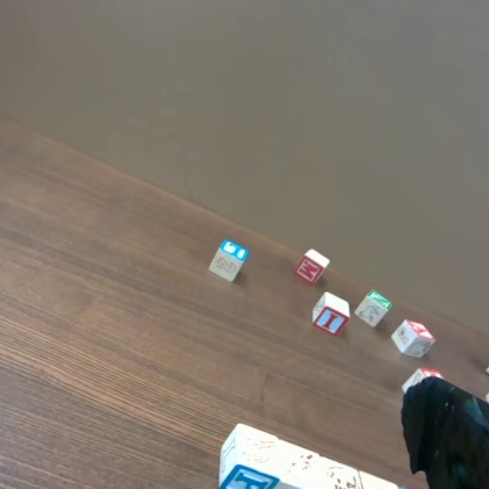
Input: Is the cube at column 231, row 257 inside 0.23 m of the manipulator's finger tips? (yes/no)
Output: No.
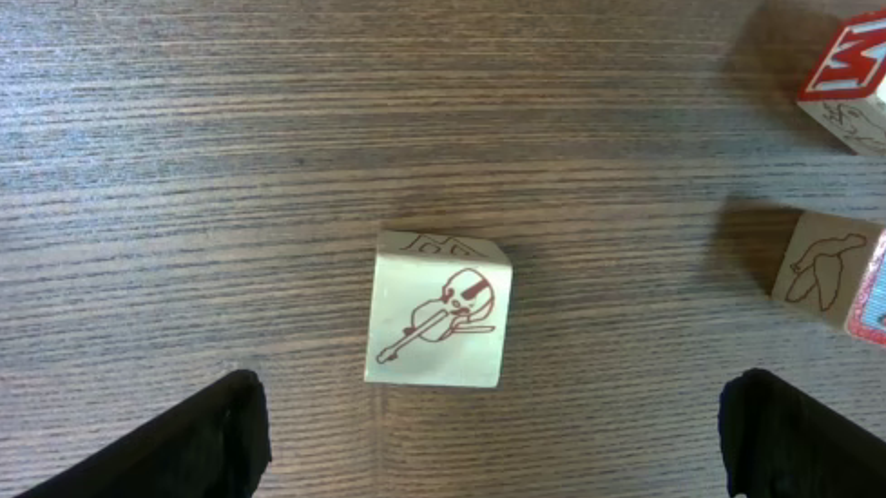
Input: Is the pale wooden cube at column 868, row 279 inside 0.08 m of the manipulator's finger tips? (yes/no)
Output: No.
